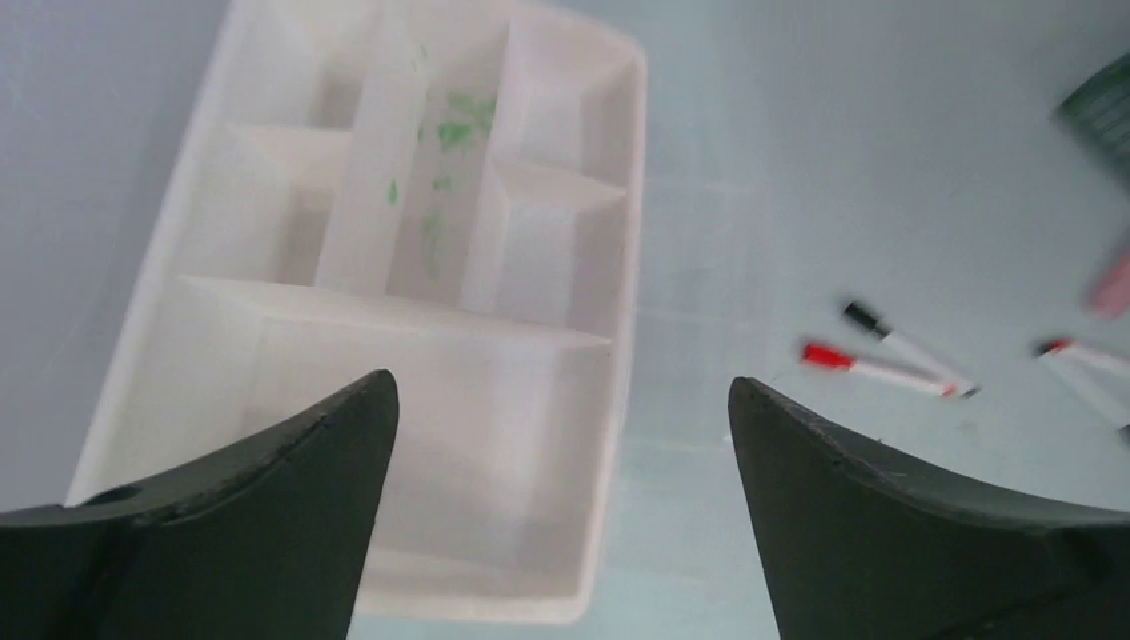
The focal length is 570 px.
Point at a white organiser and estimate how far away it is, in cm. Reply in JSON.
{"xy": [397, 232], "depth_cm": 25.1}
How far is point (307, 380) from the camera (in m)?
0.245
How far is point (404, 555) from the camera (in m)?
0.224
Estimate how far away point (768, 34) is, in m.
0.510
